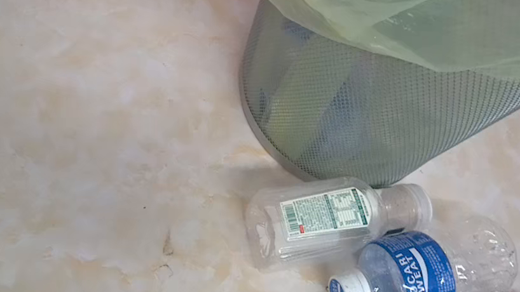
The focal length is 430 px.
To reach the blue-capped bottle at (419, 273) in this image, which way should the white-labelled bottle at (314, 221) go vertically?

down

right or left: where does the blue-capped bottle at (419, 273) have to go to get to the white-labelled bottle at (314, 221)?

left

